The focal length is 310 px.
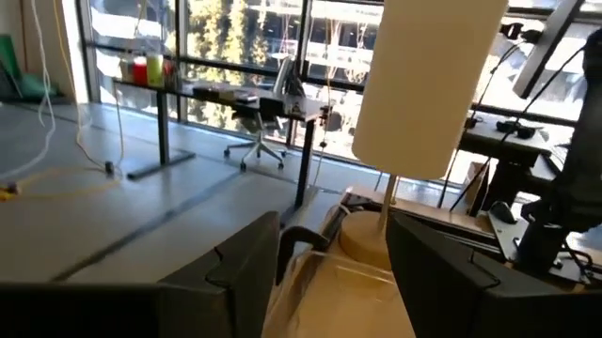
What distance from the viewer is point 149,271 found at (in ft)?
5.073

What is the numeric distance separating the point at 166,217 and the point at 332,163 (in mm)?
1863

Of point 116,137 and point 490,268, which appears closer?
point 490,268

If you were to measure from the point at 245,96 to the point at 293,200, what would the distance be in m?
0.907

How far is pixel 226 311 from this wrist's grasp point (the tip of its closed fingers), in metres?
0.059

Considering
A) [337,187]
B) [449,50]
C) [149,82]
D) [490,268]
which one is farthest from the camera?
[337,187]

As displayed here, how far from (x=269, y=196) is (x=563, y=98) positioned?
2.725 metres

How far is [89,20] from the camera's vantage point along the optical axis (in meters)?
3.799

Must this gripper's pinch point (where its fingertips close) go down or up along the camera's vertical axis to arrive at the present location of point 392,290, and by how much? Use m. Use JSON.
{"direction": "down", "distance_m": 0.161}

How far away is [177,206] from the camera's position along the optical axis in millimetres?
2164

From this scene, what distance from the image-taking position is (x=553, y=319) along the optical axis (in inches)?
1.68

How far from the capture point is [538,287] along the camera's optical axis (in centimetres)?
5.8

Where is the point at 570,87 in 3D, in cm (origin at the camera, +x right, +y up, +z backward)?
(232.6, 73.6, -262.7)

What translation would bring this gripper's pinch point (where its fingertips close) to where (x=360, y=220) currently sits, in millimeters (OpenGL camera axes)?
(97, -72, -466)

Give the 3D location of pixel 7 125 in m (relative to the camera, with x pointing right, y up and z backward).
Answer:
(-3.066, 0.484, -3.125)

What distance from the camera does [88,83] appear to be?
4039 mm

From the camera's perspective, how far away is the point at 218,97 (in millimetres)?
2014

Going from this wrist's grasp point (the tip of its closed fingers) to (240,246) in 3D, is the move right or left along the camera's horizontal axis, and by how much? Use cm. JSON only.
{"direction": "left", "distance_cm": 2.6}

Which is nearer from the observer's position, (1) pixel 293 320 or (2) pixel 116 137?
(1) pixel 293 320

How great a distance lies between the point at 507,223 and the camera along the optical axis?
65.6cm

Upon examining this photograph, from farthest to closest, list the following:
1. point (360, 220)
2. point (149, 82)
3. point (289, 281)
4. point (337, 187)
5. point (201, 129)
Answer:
point (201, 129)
point (337, 187)
point (149, 82)
point (360, 220)
point (289, 281)

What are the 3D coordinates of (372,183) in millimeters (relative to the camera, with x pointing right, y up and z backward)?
(675, -115, -3020)

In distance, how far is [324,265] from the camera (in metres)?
0.495

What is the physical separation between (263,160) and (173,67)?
129.0 centimetres

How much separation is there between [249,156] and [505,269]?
10.452ft

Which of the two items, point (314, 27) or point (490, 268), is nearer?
point (490, 268)

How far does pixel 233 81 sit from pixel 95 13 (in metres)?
2.007
